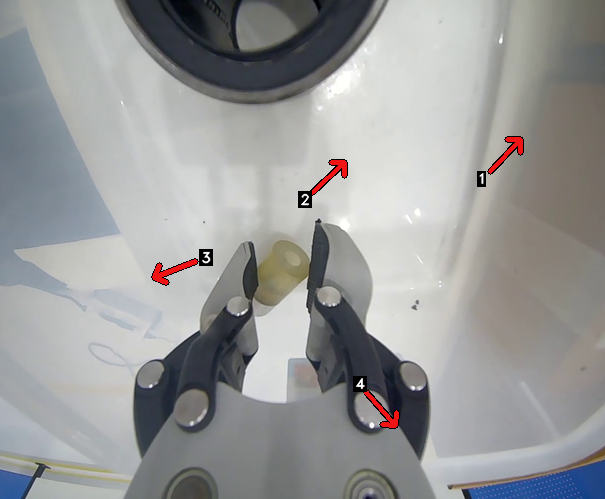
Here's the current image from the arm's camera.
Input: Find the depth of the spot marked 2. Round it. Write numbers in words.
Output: five inches
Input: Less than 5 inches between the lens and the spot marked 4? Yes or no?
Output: yes
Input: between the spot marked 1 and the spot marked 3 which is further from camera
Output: the spot marked 3
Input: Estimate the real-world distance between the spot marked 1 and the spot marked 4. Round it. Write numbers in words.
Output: five inches
